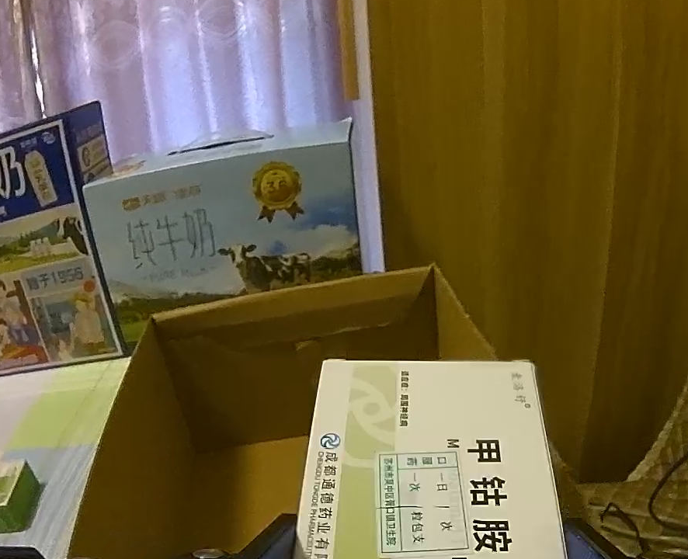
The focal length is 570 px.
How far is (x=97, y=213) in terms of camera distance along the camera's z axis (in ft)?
1.83

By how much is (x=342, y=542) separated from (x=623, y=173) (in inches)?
27.44

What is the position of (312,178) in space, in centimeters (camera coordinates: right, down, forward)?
(-3.1, -9.5, 54.5)

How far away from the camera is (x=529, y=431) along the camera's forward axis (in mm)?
147

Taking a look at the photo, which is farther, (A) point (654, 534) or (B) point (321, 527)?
(A) point (654, 534)

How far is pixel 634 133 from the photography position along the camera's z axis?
667mm

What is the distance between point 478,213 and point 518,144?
0.331 feet

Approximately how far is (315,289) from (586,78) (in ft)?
1.51

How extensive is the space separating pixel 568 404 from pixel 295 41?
105.3cm

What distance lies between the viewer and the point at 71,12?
1.32m

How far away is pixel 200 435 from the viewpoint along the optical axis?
1.474ft

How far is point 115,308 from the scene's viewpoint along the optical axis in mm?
602

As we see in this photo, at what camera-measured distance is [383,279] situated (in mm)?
414

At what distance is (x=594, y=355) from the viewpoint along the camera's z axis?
800mm

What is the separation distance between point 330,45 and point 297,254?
970 millimetres

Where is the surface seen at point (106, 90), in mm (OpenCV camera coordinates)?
(-639, -523, 1420)

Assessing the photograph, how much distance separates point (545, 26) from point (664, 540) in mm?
670

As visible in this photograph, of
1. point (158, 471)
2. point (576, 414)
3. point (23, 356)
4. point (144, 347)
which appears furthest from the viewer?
point (576, 414)

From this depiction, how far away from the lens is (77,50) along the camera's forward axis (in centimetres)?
136.2

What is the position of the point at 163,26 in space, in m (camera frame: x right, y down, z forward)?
(-0.479, -0.669, 1.369)

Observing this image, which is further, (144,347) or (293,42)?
(293,42)

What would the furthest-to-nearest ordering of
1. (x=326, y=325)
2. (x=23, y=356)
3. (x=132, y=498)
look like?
(x=23, y=356)
(x=326, y=325)
(x=132, y=498)
